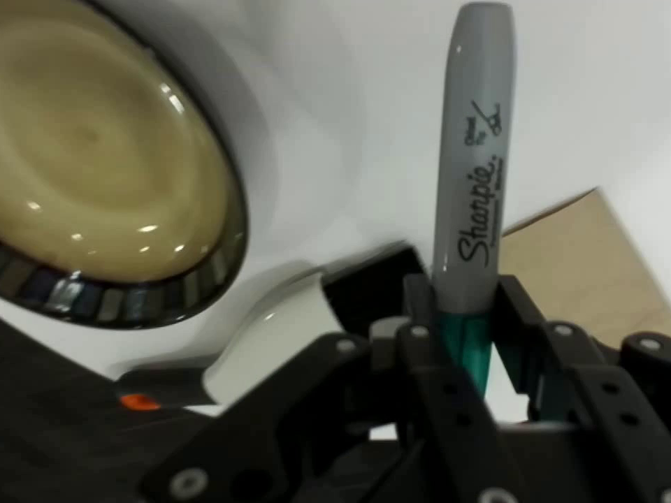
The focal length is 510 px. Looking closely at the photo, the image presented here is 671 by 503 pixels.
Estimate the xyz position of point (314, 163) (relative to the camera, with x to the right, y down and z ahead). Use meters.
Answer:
(-0.012, -0.049, 0.287)

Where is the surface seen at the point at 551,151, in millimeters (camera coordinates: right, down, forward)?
(112, -52, 261)

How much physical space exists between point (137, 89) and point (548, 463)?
0.256 meters

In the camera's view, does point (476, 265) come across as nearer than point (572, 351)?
No

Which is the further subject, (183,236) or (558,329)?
(183,236)

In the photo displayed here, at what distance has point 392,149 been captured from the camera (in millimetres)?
274

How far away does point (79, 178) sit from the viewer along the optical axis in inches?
12.04

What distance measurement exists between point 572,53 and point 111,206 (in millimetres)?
264

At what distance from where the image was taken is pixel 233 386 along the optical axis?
376mm

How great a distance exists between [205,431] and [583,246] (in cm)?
26.3

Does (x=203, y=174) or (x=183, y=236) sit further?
(x=183, y=236)

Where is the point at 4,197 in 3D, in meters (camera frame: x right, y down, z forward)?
(-0.190, -0.031, 0.308)

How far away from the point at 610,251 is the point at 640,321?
6.5 centimetres

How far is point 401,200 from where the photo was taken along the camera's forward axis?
0.293 metres

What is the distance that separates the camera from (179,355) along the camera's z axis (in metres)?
0.418

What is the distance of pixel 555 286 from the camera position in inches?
12.38

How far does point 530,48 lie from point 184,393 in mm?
336

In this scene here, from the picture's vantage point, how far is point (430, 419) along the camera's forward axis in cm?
8.8

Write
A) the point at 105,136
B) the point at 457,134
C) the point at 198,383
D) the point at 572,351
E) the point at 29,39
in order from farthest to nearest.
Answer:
the point at 198,383 → the point at 105,136 → the point at 29,39 → the point at 457,134 → the point at 572,351

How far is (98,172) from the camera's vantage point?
0.993ft

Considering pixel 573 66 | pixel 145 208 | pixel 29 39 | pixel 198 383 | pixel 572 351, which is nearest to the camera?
pixel 572 351

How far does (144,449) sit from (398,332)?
2322 mm

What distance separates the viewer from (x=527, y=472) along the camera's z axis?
83 mm
